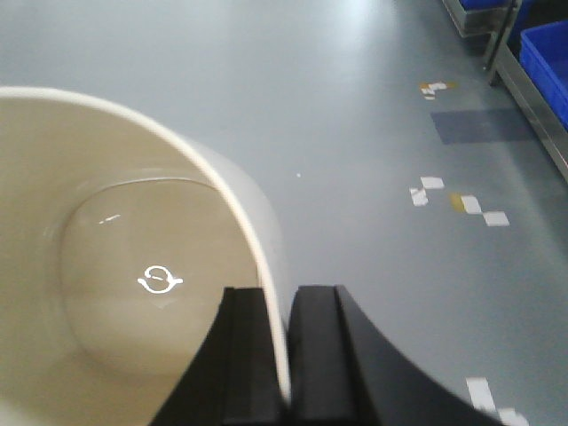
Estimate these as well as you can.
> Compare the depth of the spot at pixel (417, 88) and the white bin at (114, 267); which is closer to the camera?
the white bin at (114, 267)
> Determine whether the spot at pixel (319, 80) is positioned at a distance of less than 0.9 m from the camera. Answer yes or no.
no
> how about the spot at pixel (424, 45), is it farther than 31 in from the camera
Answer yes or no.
yes
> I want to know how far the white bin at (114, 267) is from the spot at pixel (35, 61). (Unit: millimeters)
2147 mm
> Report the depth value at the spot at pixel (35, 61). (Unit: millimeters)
1969 mm
